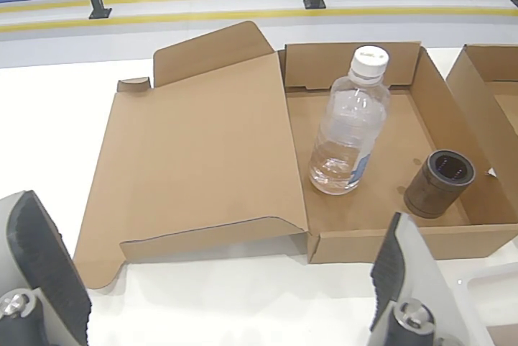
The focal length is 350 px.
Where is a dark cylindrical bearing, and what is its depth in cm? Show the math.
Location: (446, 172)
Endpoints: (420, 167), (455, 200)
Size in pixels = √((455 - 420)² + (200 - 167)²) = 48 px
Actual size ≈ 5.1 cm
Depth = focal length · actual size / size in pixels = 350 · 5.1 / 48 = 37.2 cm
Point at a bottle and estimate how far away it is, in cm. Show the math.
Location: (357, 108)
Endpoints: (325, 111), (381, 129)
Size in pixels = √((381 - 325)² + (129 - 111)²) = 59 px
Actual size ≈ 5.7 cm
Depth = focal length · actual size / size in pixels = 350 · 5.7 / 59 = 33.8 cm
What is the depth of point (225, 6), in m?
2.27
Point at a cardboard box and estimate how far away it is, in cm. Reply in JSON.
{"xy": [516, 95], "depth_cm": 52.4}
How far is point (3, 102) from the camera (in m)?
0.58
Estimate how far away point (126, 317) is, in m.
0.37
